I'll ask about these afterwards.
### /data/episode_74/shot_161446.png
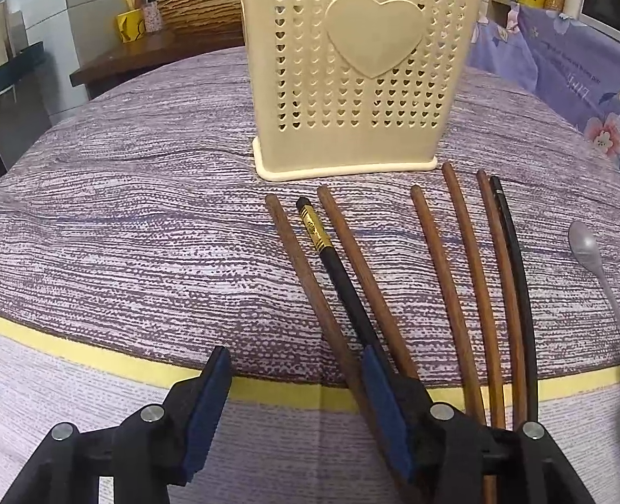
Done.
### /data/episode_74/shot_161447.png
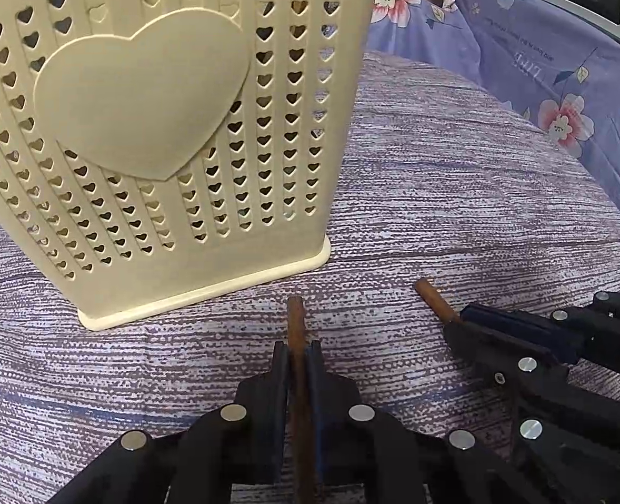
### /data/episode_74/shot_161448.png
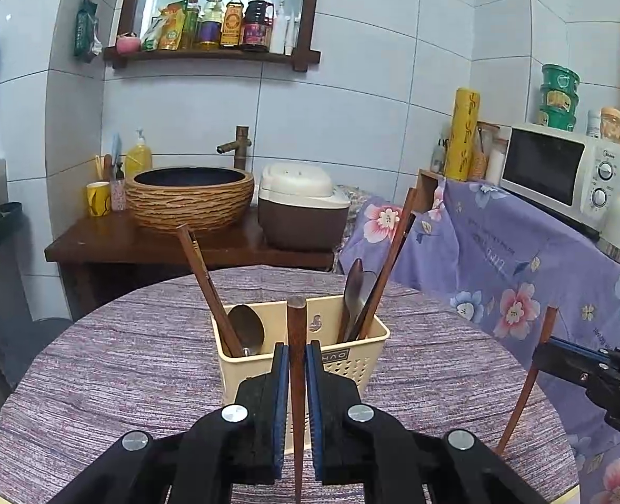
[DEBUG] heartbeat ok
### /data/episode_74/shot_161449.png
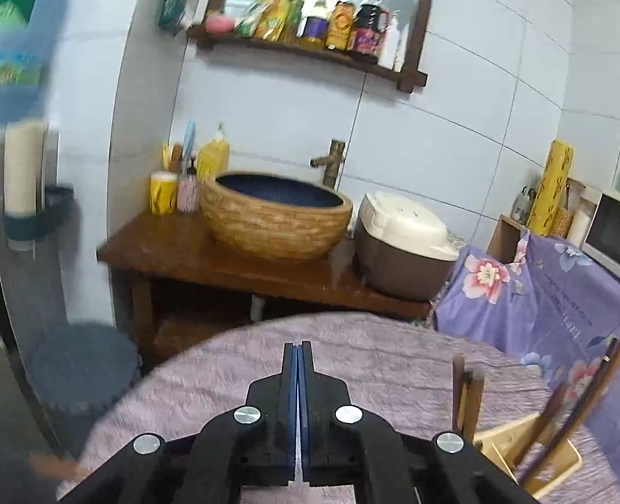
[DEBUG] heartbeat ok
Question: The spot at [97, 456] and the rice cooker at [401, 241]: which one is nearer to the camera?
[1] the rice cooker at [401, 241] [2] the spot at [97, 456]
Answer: 2

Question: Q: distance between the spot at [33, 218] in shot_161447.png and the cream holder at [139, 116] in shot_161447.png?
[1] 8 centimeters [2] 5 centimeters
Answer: 2

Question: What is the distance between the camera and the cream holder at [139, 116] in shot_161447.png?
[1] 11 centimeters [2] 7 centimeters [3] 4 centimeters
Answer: 2

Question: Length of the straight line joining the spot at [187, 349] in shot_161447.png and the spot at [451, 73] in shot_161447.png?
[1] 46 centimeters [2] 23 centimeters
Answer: 1

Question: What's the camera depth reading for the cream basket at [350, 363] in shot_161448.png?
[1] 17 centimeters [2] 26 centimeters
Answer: 2

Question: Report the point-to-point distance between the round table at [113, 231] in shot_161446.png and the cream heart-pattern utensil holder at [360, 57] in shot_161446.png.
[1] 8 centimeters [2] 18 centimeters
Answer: 2

